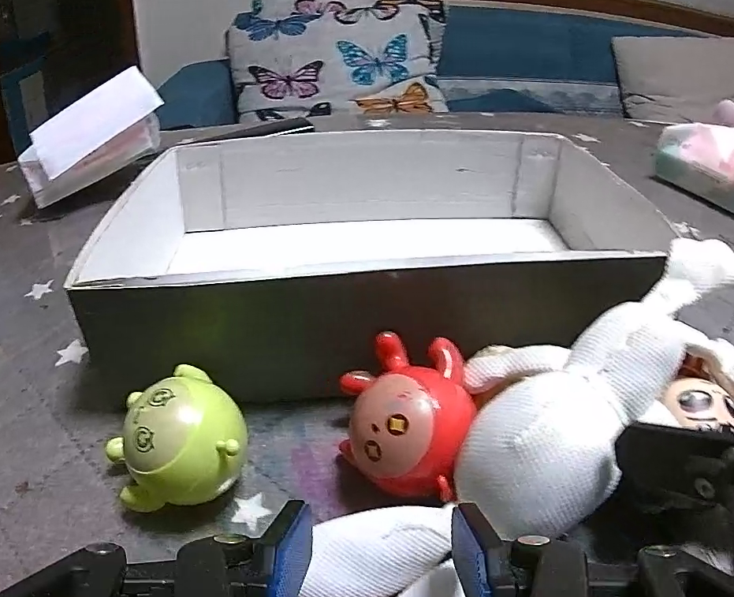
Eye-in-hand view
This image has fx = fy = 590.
Input: Depth to pixel column 124, row 340, please. In centimetres, please. Roughly is fine.
Output: About 24 centimetres.
Input: Need depth of pixel column 311, row 386 from the camera. In centimetres, please. Roughly is fine.
Output: About 26 centimetres.
Input: Please tell me the depth of pixel column 407, row 201 as seen from the camera. In centimetres, please. Roughly is fine.
Output: About 42 centimetres.
Input: From the camera's viewpoint, is pixel column 671, row 3 closer in than the green toy at column 179, row 442? Return a boolean.
Output: False
Input: Which of the two, pixel column 384, row 526 or pixel column 17, row 340, is further from the camera?
Output: Pixel column 17, row 340.
